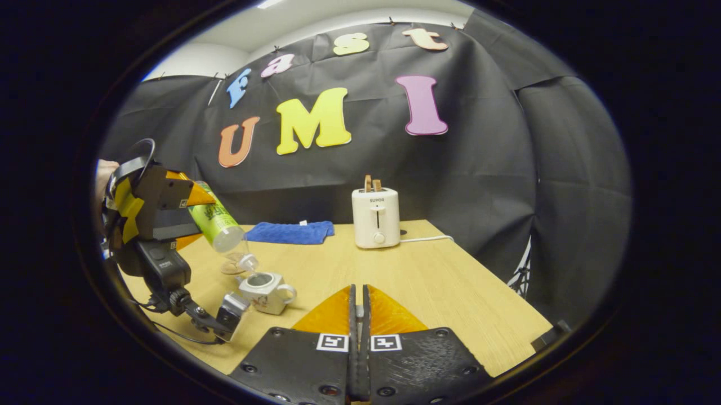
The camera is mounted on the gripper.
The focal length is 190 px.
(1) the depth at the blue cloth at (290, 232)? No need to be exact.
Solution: About 65 centimeters
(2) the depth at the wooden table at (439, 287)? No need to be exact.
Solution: About 28 centimeters
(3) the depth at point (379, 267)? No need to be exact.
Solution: About 39 centimeters
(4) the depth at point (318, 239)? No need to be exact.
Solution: About 59 centimeters
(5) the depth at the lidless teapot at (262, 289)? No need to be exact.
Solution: About 22 centimeters
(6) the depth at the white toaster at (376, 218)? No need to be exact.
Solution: About 48 centimeters
